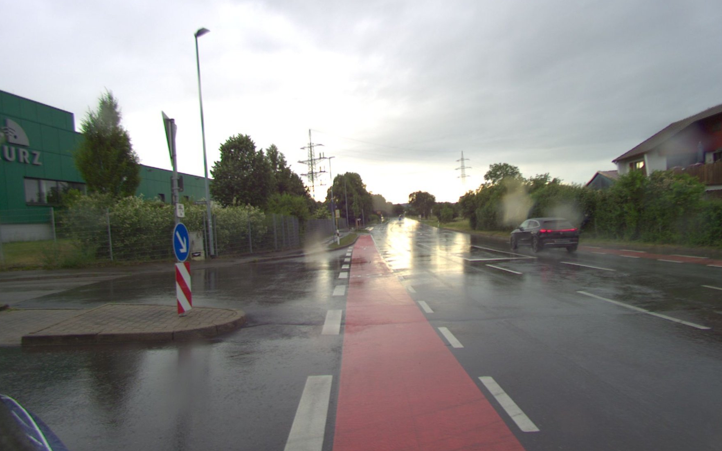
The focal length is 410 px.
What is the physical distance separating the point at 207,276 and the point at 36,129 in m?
14.5

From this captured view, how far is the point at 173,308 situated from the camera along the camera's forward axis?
59.1ft

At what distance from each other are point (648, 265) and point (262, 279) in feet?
64.2

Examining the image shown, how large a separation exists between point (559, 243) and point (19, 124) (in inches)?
1098

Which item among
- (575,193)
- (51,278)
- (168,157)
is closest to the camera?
(168,157)

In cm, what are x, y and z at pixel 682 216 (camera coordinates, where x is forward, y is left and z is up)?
(1808, -1426, 40)

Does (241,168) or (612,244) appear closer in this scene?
(612,244)

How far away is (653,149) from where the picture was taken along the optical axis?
2908cm

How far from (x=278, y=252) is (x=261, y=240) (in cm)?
133

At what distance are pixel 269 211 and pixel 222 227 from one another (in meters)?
6.09

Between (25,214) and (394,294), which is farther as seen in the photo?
(25,214)

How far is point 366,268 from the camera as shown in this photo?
15.4m

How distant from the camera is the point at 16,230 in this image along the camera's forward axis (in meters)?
21.8

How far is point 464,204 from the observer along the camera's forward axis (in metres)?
49.2

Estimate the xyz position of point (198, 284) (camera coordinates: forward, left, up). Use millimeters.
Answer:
(18143, 7242, -2537)

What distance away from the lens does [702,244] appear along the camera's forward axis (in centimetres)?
1698

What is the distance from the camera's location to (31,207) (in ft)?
74.0

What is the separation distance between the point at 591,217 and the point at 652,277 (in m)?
5.74

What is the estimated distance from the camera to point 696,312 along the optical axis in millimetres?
17713

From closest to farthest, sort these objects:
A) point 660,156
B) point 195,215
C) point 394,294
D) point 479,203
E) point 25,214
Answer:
point 394,294, point 195,215, point 25,214, point 660,156, point 479,203

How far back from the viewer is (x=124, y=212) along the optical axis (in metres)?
16.9

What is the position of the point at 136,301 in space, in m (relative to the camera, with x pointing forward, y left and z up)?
(16.88, 9.30, -3.04)
